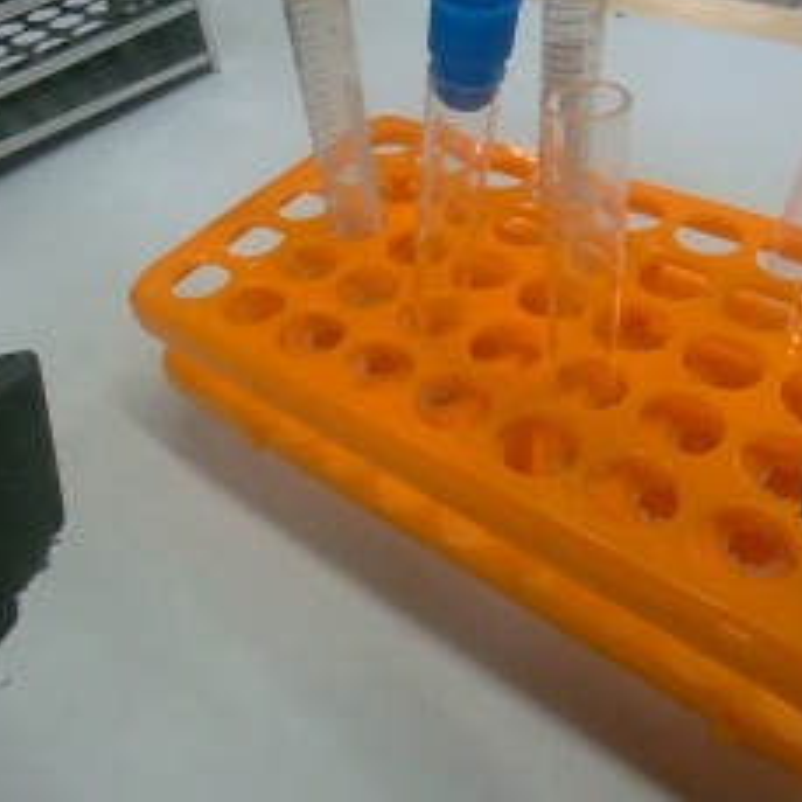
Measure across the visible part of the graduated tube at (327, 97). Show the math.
Physical span ~ 1.6 cm
Endpoints: (305, 101), (364, 92)
Apparent span = sqrt((364 - 305)**2 + (101 - 92)**2) = 60 px
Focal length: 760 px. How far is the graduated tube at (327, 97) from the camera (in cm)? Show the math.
Distance = focal length * physical span / apparent span = 760 * 1.6 / 60 = 20.3 cm
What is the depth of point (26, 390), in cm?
7.9
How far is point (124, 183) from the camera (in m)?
0.365
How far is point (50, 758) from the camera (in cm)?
17.8
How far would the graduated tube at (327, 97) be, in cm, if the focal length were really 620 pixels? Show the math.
Distance = focal length * physical span / apparent span = 620 * 1.6 / 60 = 16.5 cm
